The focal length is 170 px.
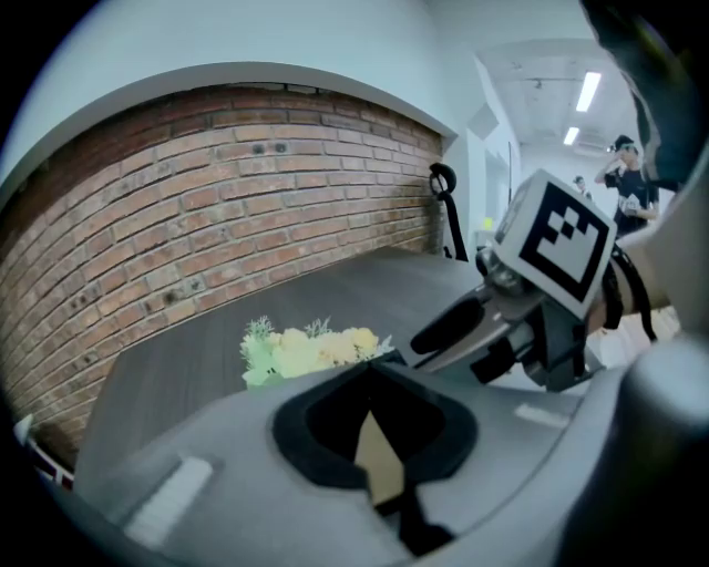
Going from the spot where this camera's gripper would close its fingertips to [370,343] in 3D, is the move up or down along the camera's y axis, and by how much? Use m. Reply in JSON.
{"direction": "down", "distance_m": 0.038}

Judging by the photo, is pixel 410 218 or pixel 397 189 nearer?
pixel 397 189

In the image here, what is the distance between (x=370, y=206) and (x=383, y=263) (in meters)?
0.276

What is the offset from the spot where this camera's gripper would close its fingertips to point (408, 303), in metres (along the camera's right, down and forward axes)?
(0.100, -0.001, 0.254)

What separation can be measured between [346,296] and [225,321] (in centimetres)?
33.0

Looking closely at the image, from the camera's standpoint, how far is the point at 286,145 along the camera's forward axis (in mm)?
423

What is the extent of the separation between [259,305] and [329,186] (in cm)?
46.5

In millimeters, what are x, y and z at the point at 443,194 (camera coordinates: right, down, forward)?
(366, -379, 641)

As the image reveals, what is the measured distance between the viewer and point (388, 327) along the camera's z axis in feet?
1.000

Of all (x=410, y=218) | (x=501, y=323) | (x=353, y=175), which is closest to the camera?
(x=501, y=323)

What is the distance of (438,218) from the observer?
1.059 metres

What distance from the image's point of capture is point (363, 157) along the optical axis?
1.969 feet

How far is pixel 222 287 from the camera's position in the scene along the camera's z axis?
0.430 meters

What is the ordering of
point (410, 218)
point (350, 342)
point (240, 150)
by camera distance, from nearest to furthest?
point (350, 342) < point (240, 150) < point (410, 218)

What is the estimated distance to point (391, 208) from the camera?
2.530 ft

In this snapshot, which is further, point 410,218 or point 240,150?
point 410,218

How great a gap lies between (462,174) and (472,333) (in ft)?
3.922

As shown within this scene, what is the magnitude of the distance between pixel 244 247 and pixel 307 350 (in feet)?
1.418

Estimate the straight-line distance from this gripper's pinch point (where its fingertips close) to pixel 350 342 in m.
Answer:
0.117

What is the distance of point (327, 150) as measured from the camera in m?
0.505

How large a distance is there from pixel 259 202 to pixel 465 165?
1151 mm

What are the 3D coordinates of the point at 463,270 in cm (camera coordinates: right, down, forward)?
(32.5, -3.1, 47.7)

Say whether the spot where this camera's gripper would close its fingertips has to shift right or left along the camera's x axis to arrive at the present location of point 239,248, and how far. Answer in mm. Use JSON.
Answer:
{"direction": "left", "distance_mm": 371}

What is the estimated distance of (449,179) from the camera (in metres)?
0.629

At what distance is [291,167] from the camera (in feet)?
1.507

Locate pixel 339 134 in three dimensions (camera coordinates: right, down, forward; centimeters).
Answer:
(-7.7, -55.0, 50.8)
